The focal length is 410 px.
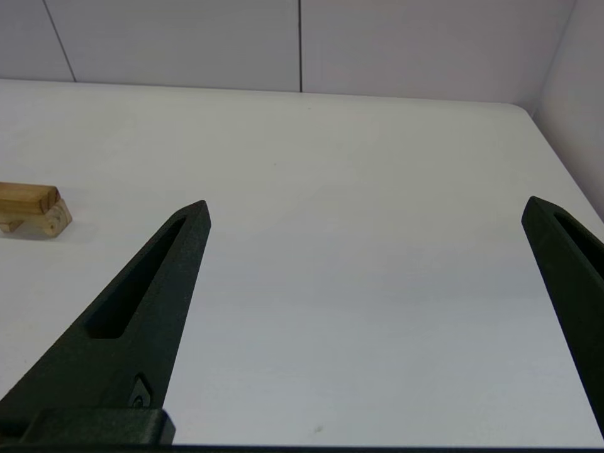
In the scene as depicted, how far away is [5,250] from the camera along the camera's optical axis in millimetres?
402

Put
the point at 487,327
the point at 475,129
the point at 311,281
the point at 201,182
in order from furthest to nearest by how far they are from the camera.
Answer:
the point at 475,129 → the point at 201,182 → the point at 311,281 → the point at 487,327

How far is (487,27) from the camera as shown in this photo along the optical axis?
22.14 inches

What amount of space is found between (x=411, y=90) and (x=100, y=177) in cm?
46.4

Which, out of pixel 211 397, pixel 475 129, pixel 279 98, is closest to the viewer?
pixel 211 397

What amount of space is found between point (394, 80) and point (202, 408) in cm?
54.1

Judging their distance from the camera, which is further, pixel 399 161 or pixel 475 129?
pixel 475 129

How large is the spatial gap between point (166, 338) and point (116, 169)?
18.69 inches

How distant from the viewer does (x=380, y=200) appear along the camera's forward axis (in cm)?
45.5

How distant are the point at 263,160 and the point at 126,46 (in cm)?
32.3

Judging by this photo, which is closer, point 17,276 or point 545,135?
point 17,276

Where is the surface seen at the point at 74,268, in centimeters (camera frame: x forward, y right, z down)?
(38.0, -20.5, 3.9)

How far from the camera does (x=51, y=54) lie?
67.4 centimetres

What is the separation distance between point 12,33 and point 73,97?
121 millimetres

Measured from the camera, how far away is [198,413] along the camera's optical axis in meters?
0.272

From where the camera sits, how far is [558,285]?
0.098 metres

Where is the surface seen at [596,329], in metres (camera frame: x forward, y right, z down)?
(0.082, 0.063, 0.022)

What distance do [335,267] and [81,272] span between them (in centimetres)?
22.9

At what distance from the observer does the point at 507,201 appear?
1.472 ft

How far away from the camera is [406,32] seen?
58.1 cm

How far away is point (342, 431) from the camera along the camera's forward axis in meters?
0.259

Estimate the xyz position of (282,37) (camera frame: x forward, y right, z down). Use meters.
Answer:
(0.608, -0.027, -0.282)

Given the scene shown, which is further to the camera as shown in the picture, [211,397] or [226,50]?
[226,50]
